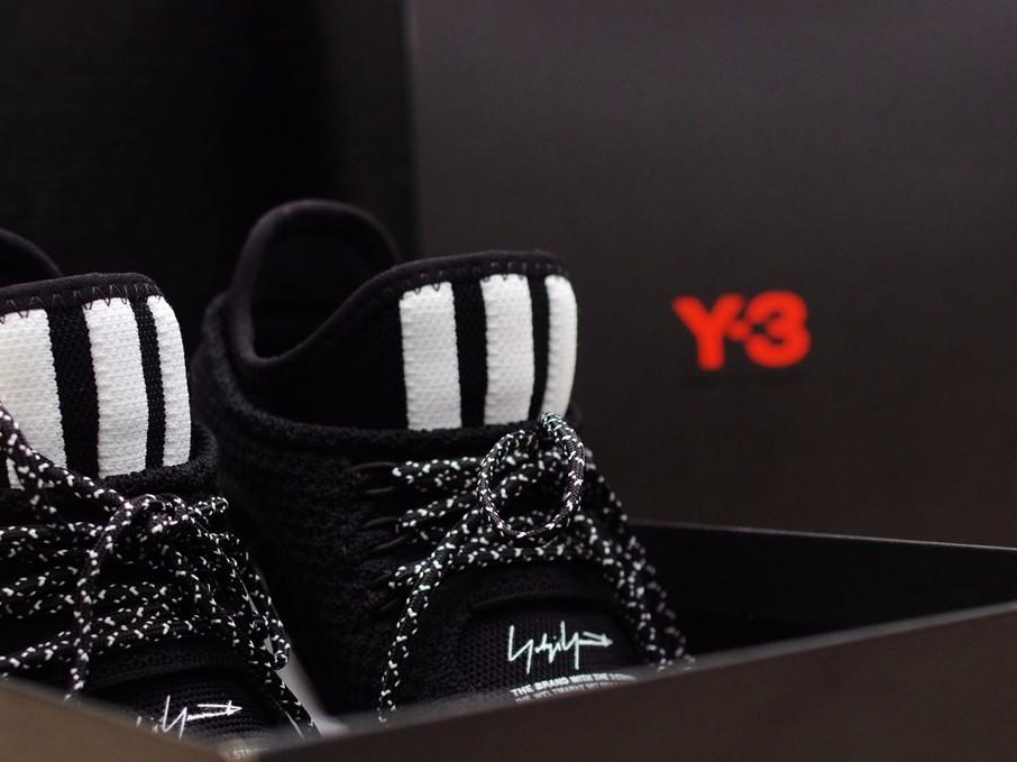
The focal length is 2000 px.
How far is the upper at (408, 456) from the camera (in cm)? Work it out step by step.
Edge pixels: (320, 199), (477, 695)
True size parallel to the image plane ≈ 14.4 cm
Size in pixels = √((477 - 320)² + (695 - 199)²) = 520 px
Depth = focal length · true size / size in pixels = 2000 · 14.4 / 520 = 55.4 cm
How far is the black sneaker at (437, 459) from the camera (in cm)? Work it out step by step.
Edge pixels: (329, 201), (483, 694)
True size parallel to the image plane ≈ 14.3 cm
Size in pixels = √((483 - 329)² + (694 - 201)²) = 516 px
Depth = focal length · true size / size in pixels = 2000 · 14.3 / 516 = 55.4 cm
